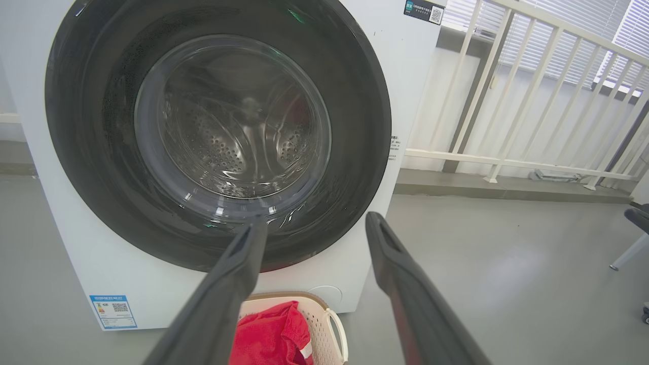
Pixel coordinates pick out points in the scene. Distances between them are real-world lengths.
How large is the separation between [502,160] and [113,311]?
6.560 ft

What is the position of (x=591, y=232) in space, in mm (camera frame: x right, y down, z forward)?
(1390, 289, 1219)

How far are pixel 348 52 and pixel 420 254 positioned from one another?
85.6 cm

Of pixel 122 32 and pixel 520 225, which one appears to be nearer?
pixel 122 32

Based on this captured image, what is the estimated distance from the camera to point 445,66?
53.45 inches

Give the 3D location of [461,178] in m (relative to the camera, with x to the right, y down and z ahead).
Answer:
(0.916, 0.011, 1.646)

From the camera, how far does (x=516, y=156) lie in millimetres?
1683

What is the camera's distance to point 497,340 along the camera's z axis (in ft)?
2.099

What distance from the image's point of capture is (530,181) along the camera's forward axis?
1735 millimetres

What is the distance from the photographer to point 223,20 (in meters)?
0.301

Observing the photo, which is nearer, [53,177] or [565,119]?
[53,177]

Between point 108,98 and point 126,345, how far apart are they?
518 mm

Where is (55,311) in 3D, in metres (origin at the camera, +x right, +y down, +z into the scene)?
(-0.624, 0.314, 0.535)

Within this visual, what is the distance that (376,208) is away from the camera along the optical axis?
0.494m

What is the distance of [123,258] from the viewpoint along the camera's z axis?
0.430 m

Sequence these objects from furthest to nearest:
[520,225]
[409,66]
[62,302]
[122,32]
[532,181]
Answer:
[532,181] > [520,225] > [62,302] > [409,66] > [122,32]

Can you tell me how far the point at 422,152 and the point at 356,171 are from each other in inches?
42.64

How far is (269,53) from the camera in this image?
1.110ft

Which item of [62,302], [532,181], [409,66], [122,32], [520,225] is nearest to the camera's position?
[122,32]

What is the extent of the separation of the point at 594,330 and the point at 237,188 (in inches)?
43.45

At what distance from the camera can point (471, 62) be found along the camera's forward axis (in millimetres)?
1387

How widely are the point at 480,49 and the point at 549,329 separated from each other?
1.362 metres
